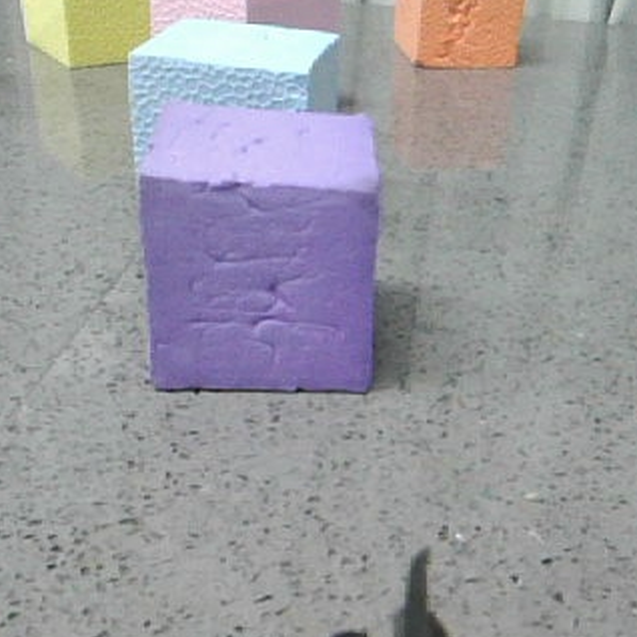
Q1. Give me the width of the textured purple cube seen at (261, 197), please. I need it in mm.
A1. I'd put it at 57 millimeters.

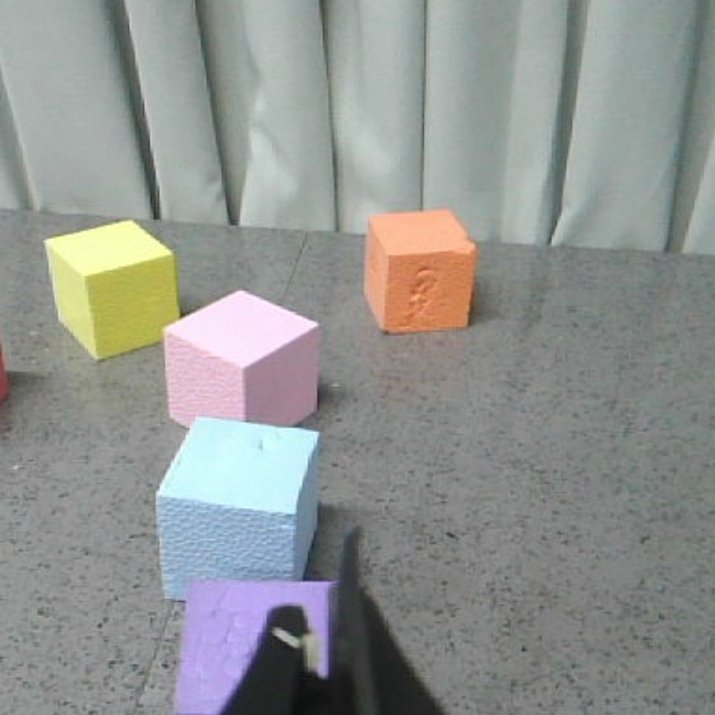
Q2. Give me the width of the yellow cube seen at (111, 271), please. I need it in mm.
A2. I'd put it at 80 millimeters.

